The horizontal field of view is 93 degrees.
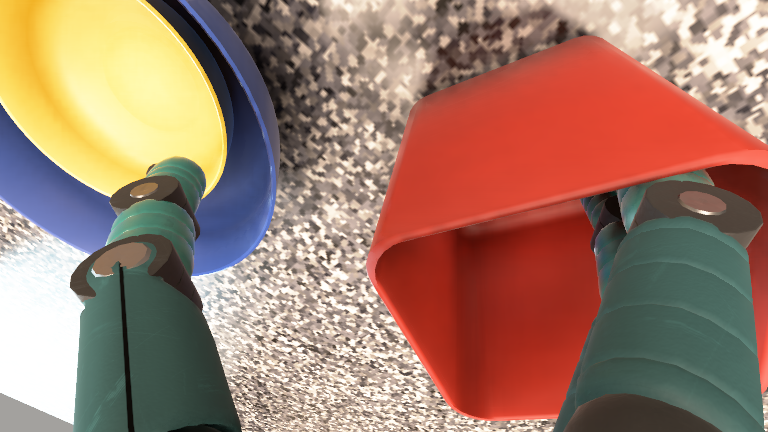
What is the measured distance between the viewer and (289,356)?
14.59 inches

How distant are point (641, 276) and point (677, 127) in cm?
4.9

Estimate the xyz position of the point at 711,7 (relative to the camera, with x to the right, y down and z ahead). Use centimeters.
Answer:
(13.7, -8.7, 15.3)

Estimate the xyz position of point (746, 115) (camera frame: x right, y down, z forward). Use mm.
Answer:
(173, -48, 175)

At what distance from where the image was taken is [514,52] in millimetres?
175

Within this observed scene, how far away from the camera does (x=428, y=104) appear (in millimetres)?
175

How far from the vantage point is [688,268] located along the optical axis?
54 millimetres

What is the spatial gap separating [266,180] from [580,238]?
17.9cm

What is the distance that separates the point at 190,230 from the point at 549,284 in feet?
0.53

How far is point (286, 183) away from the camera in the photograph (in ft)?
0.80

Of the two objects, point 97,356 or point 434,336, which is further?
point 434,336

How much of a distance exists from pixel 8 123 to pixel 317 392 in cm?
34.7

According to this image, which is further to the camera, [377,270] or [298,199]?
[298,199]

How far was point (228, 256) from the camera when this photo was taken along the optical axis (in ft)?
0.70

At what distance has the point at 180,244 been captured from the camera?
3.64 inches

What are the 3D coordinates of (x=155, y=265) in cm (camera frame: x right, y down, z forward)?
(-4.9, 1.1, 7.8)

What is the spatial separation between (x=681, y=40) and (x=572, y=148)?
0.399ft

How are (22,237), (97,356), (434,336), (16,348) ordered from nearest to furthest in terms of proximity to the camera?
(97,356), (434,336), (22,237), (16,348)

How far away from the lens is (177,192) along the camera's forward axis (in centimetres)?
10.6

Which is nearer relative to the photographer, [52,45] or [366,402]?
[52,45]

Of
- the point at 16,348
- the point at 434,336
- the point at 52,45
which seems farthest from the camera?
the point at 16,348

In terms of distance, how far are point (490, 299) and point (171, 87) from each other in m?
0.21

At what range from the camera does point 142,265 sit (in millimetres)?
78
